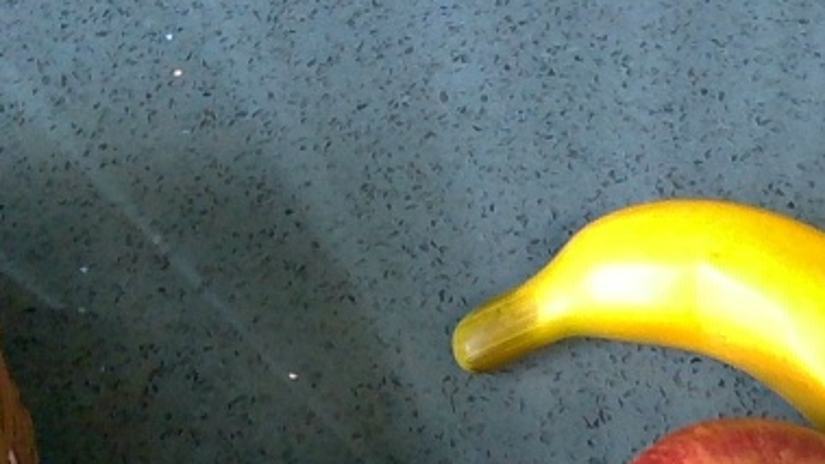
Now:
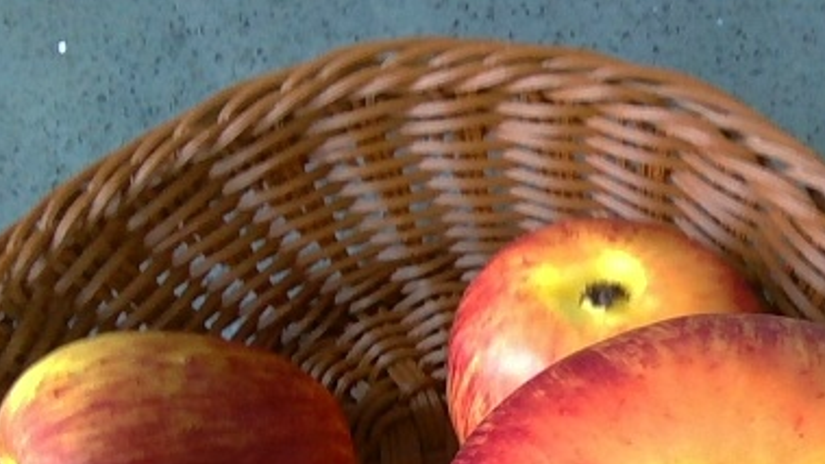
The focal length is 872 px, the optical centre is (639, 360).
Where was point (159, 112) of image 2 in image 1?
out of view
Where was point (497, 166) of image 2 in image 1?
out of view
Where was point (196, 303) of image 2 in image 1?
out of view
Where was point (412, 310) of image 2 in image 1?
out of view
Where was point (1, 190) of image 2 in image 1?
out of view
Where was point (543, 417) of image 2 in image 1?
moved
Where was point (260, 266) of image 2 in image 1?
out of view
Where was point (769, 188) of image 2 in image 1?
out of view
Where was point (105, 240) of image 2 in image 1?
out of view
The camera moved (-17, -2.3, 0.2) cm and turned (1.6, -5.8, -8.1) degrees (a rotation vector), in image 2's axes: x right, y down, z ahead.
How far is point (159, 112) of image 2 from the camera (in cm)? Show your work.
Match in image 1: out of view, so can't triangulate
Depth: about 30.4 cm
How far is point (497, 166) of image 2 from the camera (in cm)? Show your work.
Match in image 1: out of view, so can't triangulate
Depth: about 22.8 cm
